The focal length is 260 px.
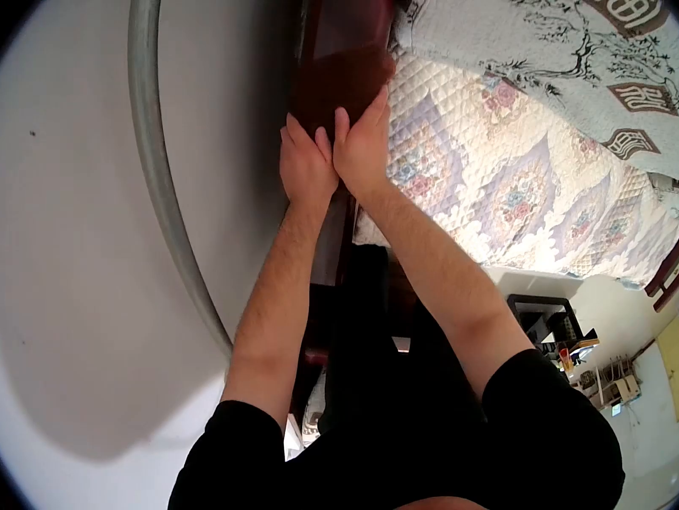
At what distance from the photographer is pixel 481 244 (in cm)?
62.8

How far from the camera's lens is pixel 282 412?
283mm

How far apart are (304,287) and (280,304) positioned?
0.045 metres

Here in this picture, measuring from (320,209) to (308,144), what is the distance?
0.097m

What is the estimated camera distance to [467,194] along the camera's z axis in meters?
0.534

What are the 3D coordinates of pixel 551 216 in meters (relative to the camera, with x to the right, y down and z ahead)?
(0.548, -0.104, 0.516)

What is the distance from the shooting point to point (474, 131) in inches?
17.03

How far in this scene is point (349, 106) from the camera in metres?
0.325

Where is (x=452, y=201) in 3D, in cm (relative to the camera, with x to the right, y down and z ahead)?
(25.7, -12.5, 55.6)

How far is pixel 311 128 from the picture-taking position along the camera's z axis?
0.345 meters

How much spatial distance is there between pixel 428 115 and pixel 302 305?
41.1cm

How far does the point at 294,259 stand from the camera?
1.150ft

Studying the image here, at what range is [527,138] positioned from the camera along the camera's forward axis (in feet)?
1.358

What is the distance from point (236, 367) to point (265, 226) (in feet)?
1.057

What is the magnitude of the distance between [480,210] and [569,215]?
0.955 feet

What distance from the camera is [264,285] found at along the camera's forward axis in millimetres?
336

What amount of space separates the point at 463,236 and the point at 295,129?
48.2 centimetres

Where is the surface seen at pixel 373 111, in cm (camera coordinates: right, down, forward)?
(4.4, -19.7, 31.9)
